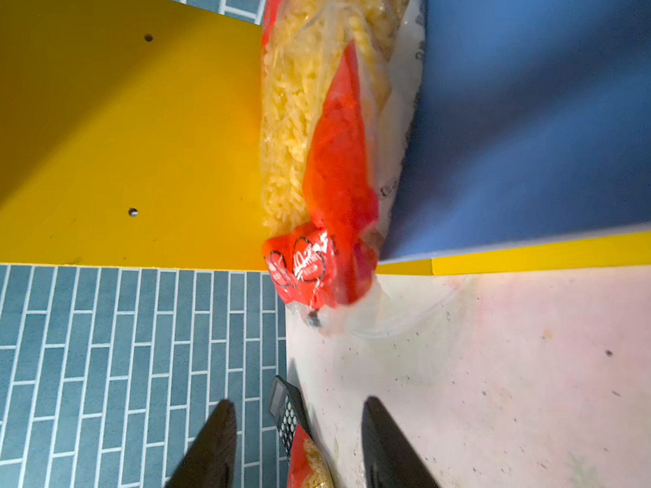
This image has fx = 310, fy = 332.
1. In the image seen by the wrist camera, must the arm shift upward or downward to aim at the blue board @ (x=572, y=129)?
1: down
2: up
2
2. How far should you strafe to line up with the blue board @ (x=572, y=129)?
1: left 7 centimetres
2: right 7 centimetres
2
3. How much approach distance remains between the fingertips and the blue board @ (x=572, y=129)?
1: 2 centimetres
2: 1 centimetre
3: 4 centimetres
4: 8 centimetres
1
